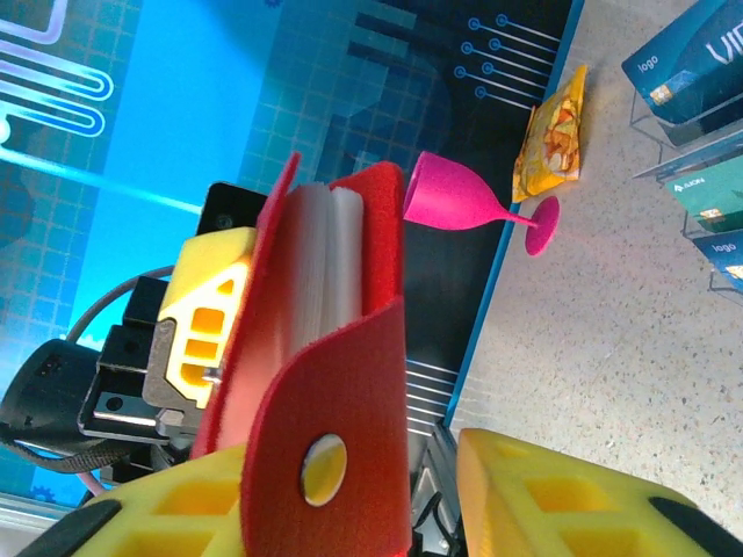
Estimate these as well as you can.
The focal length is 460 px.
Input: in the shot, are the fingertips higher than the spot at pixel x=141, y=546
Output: Yes.
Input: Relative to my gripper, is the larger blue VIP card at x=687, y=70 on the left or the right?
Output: Right.
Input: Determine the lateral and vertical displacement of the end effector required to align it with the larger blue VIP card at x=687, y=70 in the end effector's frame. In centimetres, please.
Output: Right 14.6 centimetres / up 6.9 centimetres.
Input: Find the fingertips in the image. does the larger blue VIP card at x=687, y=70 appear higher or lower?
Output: Higher.
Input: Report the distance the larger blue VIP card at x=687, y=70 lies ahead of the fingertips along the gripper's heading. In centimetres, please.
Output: 16.8 centimetres.
